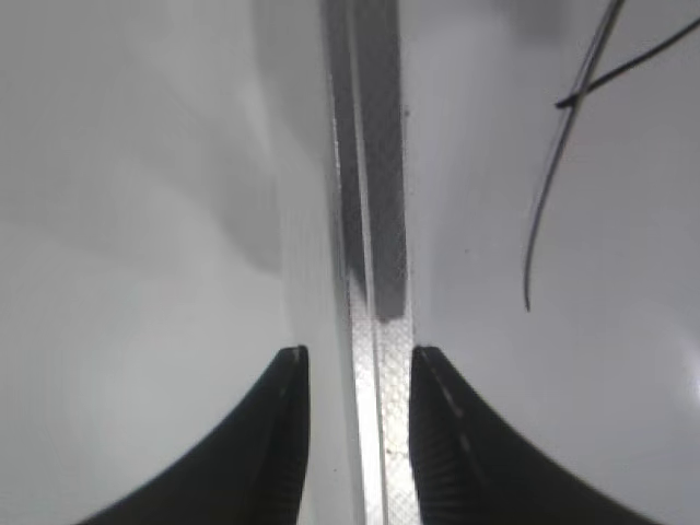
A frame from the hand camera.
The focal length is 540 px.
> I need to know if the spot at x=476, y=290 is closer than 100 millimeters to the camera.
No.
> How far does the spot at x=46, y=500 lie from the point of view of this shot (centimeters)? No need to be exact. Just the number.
18
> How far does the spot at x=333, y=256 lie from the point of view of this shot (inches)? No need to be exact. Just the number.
6
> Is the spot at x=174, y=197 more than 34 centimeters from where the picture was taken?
No.
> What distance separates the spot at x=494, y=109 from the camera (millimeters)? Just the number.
149
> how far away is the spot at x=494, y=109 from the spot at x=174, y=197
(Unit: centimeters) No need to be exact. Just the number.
9
